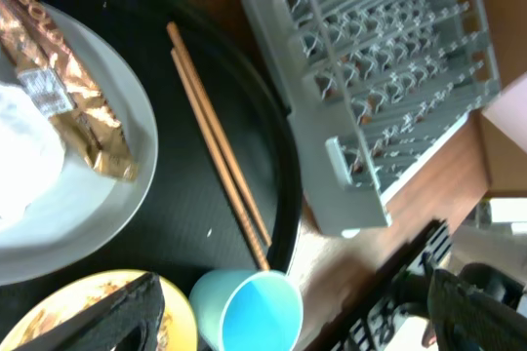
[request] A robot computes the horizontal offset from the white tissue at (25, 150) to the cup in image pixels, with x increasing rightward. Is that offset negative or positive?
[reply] positive
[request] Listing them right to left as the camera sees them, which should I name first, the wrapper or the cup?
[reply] the cup
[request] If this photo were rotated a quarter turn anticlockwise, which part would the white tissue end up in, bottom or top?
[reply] bottom
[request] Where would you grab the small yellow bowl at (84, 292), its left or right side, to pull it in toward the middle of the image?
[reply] right
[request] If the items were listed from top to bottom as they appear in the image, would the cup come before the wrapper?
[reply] no
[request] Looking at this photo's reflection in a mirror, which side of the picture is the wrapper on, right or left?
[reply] right
